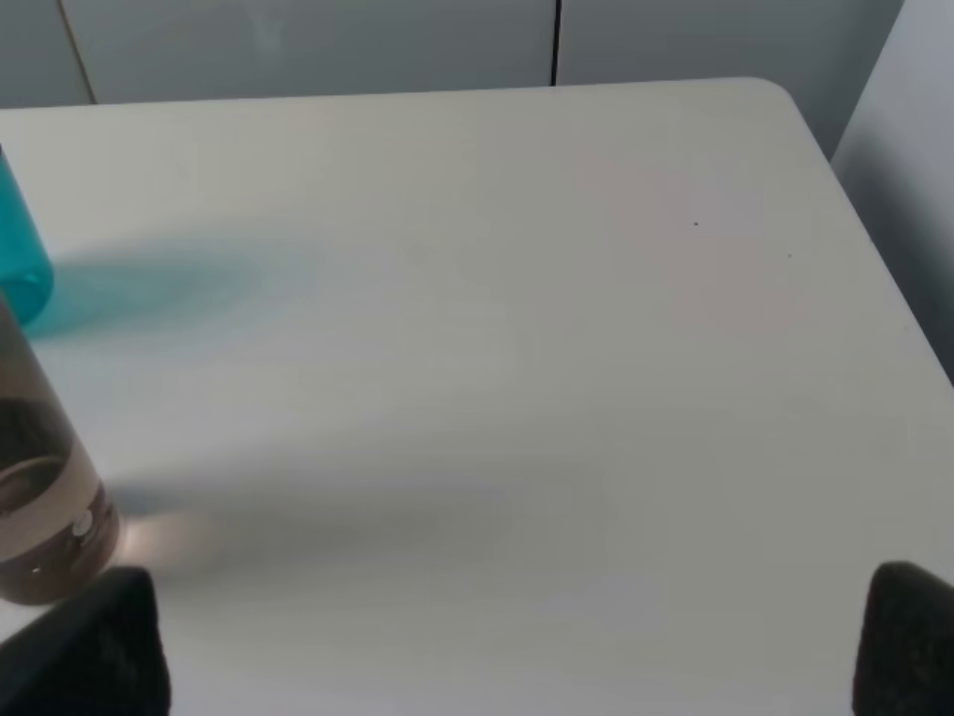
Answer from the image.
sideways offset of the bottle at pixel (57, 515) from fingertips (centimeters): left 16.1
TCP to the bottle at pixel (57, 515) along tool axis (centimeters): 21.2
